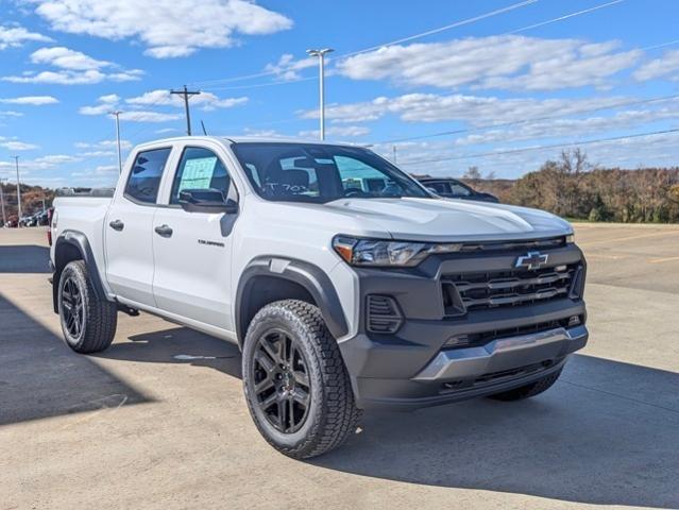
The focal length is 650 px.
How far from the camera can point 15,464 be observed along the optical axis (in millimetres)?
3680

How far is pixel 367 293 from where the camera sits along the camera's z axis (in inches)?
128

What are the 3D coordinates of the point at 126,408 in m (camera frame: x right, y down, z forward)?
(-1.51, 1.09, 4.61)

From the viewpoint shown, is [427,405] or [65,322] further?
[65,322]

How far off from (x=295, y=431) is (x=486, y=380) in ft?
3.62

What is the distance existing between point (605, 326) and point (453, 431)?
384 centimetres

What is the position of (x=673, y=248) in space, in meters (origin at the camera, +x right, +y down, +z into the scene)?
(8.31, -0.17, 16.19)

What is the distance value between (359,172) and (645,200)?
1142 inches

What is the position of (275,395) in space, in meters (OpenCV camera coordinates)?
(-0.38, 0.84, 3.87)

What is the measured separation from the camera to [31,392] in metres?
4.98

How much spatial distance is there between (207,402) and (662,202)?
2958 centimetres

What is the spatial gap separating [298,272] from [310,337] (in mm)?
367

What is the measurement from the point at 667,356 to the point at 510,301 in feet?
10.8

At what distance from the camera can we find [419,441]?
13.3ft

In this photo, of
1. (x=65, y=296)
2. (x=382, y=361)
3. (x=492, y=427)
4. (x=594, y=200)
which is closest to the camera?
(x=382, y=361)

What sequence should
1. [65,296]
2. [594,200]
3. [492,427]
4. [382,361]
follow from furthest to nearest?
1. [594,200]
2. [65,296]
3. [492,427]
4. [382,361]

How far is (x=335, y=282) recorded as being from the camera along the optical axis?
3389mm

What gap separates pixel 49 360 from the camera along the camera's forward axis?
5934mm

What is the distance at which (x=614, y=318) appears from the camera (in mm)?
7812

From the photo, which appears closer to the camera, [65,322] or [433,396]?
[433,396]

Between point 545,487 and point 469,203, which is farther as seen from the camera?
point 469,203

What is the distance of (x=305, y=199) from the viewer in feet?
14.2

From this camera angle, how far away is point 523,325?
3.56 m
